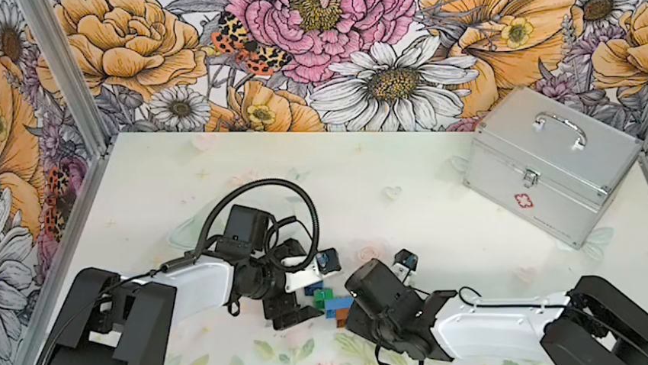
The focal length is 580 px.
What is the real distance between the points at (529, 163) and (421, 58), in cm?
29.6
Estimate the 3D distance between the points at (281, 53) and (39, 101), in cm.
44.7
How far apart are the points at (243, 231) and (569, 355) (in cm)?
46.1
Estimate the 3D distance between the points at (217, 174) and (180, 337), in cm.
35.8
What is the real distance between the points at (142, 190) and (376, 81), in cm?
51.4
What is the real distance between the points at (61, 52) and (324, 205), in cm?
56.5
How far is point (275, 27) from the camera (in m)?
1.068
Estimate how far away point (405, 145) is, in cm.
126.9
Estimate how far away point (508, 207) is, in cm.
111.2
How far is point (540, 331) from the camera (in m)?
0.548
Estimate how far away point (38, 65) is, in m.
1.048
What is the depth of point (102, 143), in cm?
125.1
